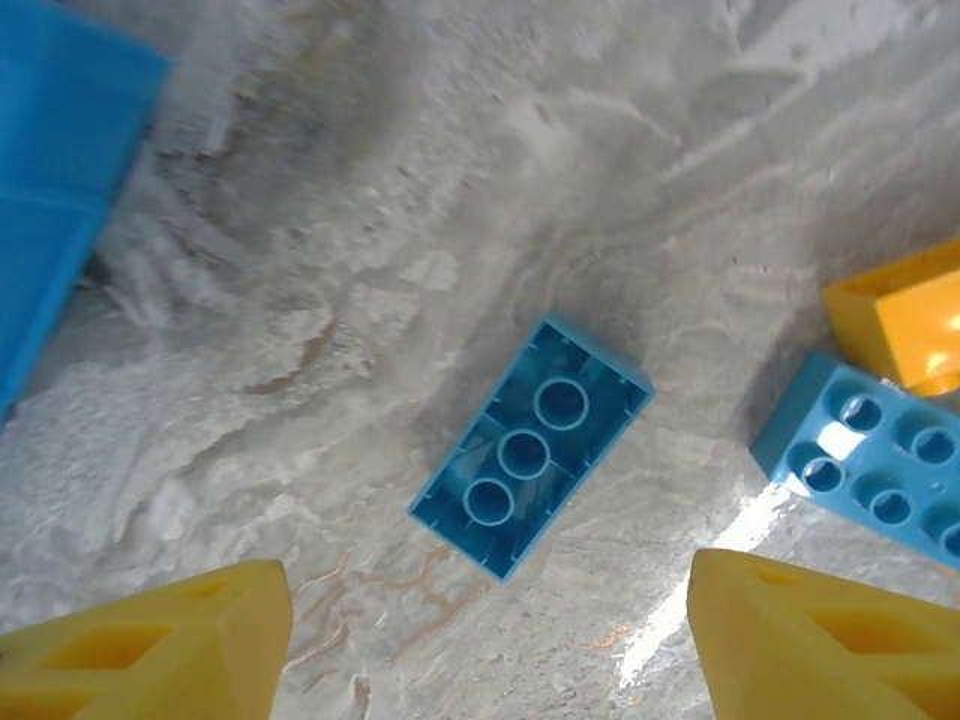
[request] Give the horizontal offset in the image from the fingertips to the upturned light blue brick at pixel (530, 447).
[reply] 1.1 cm to the right
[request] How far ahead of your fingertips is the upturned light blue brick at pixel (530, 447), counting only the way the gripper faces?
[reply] 5.6 cm
